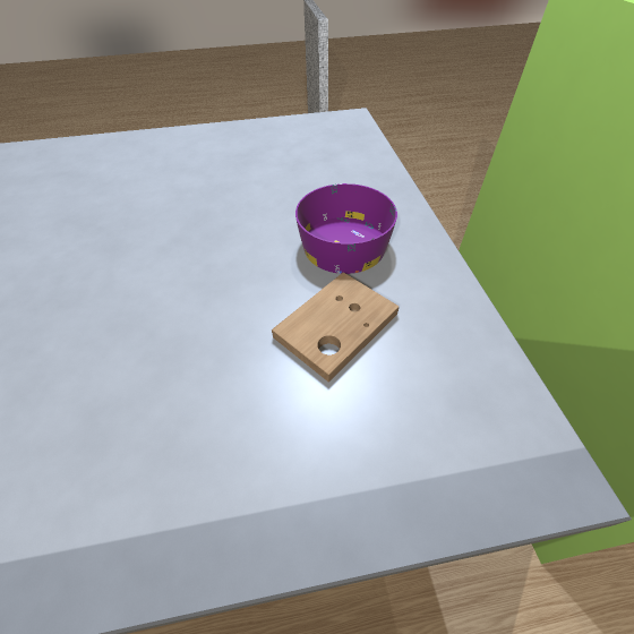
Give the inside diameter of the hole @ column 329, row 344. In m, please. around 0.023 m
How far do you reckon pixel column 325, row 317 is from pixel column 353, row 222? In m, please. around 0.177 m
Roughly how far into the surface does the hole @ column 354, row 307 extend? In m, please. around 0.007 m
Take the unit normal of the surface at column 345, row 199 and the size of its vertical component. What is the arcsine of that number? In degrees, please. around 8 degrees
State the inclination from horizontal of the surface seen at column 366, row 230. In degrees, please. around 0 degrees
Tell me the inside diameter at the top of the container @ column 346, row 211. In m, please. around 0.116 m
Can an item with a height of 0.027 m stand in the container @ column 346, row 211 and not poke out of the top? yes
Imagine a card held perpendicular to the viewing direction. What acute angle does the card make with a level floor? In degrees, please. around 39 degrees
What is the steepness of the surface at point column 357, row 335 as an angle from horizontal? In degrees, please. around 1 degree
